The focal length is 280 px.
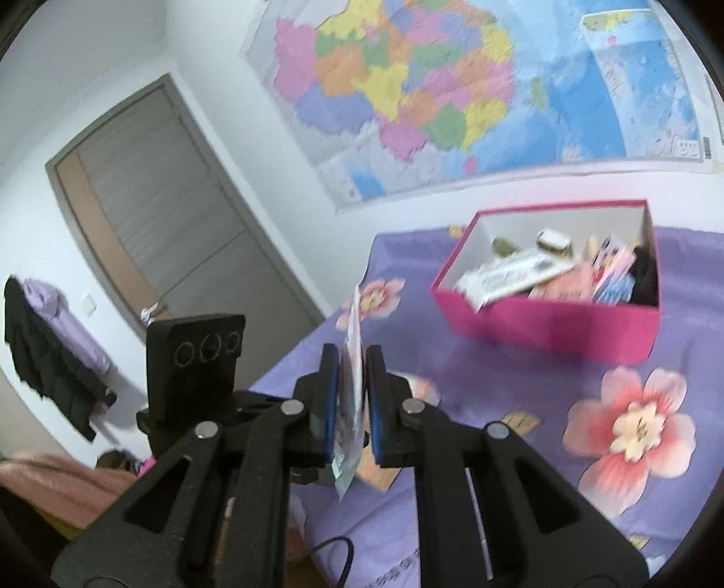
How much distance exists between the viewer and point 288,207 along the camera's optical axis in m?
1.170

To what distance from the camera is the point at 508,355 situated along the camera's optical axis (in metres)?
0.299

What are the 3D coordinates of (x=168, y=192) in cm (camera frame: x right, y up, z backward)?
(-96.5, 48.7, -117.6)

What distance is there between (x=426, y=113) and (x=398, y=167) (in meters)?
0.155

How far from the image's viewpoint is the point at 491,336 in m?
0.330

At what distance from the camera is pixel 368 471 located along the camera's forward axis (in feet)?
0.763

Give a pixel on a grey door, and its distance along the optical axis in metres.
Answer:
[168,216], 1.195 metres

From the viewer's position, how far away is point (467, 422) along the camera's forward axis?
259 mm

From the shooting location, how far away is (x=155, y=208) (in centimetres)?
115.3

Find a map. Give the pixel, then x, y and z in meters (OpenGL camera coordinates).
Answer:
(452, 90), at (0.157, 0.303, -0.335)

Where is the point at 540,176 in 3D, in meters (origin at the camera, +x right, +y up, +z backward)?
(0.286, 0.164, -0.327)

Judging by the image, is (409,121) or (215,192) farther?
(215,192)

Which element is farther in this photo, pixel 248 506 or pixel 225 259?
pixel 225 259

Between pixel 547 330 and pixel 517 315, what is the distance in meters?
0.040

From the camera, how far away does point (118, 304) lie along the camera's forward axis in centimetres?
108.3

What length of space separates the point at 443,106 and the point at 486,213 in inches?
7.56

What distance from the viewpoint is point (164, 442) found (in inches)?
5.09

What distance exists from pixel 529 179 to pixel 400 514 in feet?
1.558
